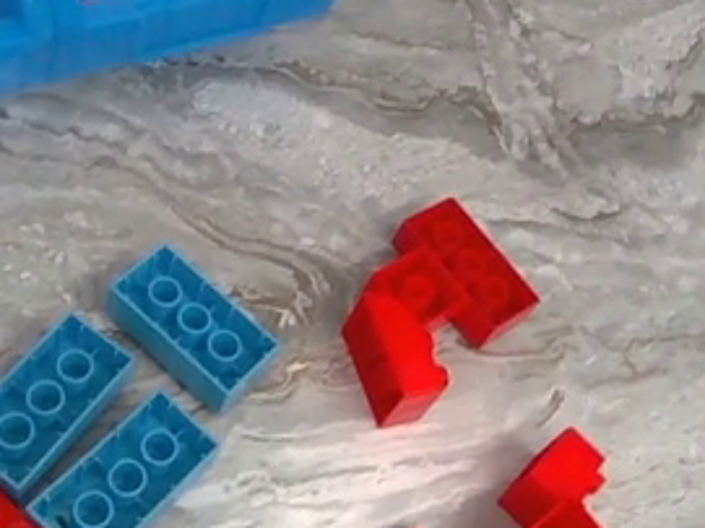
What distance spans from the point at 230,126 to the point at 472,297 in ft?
0.468

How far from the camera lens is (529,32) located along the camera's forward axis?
59.8 centimetres

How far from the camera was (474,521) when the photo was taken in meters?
0.416

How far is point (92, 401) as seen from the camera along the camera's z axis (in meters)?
0.369

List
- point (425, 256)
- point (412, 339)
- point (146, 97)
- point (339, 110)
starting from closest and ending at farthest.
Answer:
point (412, 339)
point (425, 256)
point (146, 97)
point (339, 110)

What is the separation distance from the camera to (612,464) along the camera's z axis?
1.481 feet

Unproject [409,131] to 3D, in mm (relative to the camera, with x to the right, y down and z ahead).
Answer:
(29, -69, 524)

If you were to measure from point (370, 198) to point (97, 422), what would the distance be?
0.171m

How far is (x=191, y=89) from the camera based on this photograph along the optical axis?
49.3 cm

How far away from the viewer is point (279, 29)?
1.757 feet

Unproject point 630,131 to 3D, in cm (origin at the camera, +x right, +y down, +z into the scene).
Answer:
(15.8, -7.6, 57.6)

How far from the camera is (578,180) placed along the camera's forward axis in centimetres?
54.0

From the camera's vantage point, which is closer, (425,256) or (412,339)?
(412,339)

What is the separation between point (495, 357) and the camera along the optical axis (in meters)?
0.464

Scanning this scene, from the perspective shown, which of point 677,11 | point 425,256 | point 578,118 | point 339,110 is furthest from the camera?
point 677,11

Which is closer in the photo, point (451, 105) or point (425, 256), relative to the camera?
point (425, 256)

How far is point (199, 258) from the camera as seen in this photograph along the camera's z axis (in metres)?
0.443

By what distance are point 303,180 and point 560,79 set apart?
0.612 feet

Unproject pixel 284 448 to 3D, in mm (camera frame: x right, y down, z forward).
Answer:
(-27, 72, 409)

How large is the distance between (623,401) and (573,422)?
0.099 feet

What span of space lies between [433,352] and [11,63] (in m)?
0.217

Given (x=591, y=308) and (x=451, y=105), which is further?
(x=451, y=105)

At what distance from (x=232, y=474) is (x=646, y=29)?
0.402 m
